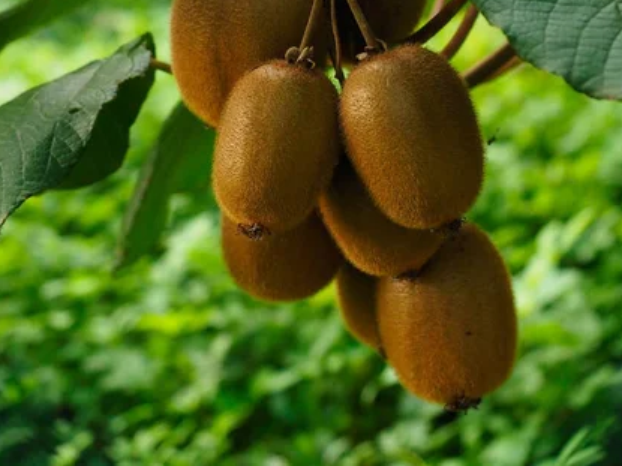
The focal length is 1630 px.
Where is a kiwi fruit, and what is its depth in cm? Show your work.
Location: (451, 322)
Edge pixels: (438, 402), (468, 225)
Size in pixels = sqrt((468 - 438)**2 + (402 - 225)**2) = 180 px
Physical size ~ 6.6 cm
Depth = focal length * physical size / size in pixels = 1630 * 6.6 / 180 = 59.8 cm
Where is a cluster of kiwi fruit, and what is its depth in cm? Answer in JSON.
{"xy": [346, 150], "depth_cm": 54.3}
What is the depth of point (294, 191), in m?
0.53
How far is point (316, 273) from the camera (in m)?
0.62
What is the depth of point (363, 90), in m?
0.54
